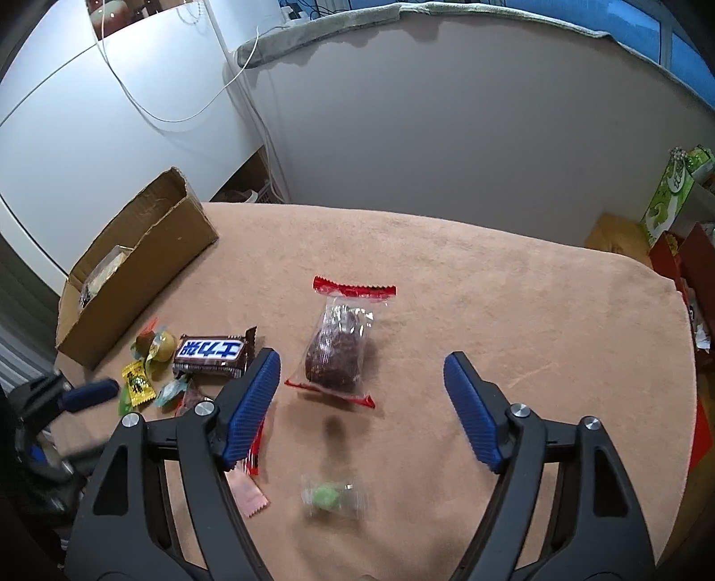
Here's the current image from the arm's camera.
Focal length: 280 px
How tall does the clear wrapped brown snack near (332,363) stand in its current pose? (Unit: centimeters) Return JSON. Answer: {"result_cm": 3.0}
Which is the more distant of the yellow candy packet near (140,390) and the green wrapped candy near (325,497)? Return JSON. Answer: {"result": "yellow candy packet"}
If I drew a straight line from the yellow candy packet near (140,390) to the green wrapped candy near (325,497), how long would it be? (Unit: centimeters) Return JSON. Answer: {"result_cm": 18.8}
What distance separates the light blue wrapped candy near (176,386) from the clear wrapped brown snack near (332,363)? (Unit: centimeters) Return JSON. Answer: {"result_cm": 13.7}
